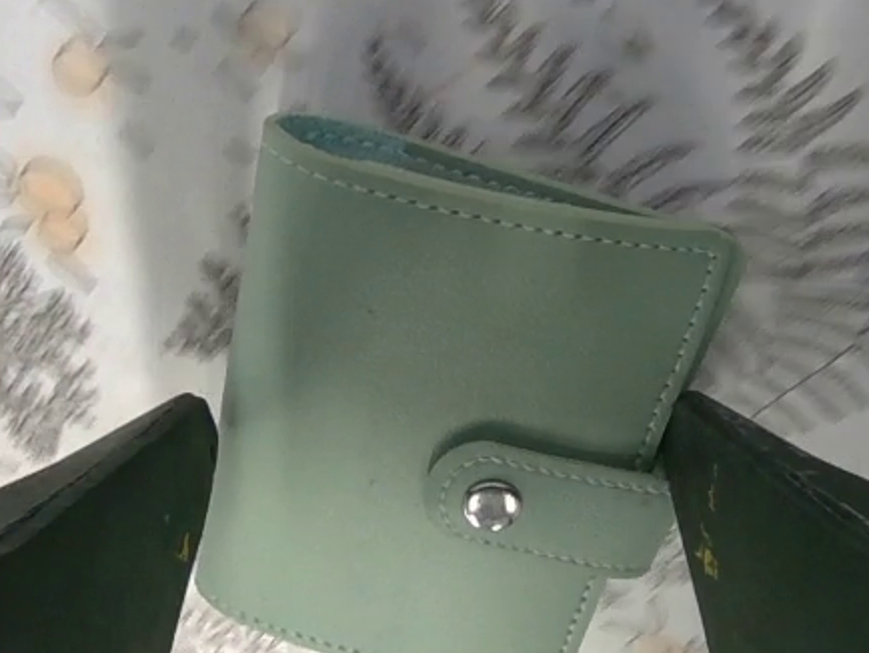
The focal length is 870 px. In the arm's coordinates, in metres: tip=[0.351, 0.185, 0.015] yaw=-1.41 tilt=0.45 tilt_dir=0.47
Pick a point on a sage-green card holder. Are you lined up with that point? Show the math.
Sage-green card holder: pixel (479, 315)
Going straight down, the gripper lands at: (438, 412)
Gap right in the image ≈ 0.008 m
Gap up in the image ≈ 0.024 m
Image right, in the arm's axes = (cos(yaw), sin(yaw)) = (cos(-1.41), sin(-1.41)) = (0.160, -0.987)
Image up, in the arm's axes = (-sin(yaw), cos(yaw)) = (0.987, 0.160)
Move = gap right × image right + gap up × image up = 0.008 × (0.160, -0.987) + 0.024 × (0.987, 0.160) = (0.025, -0.004) m
Goal = tip + move = (0.351, 0.185) + (0.025, -0.004) = (0.376, 0.181) m
Length of the move = √(0.025² + (-0.004)²) = 0.025 m
Lined up (within 0.02 m)? 0.025 ≥ 0.02, so no
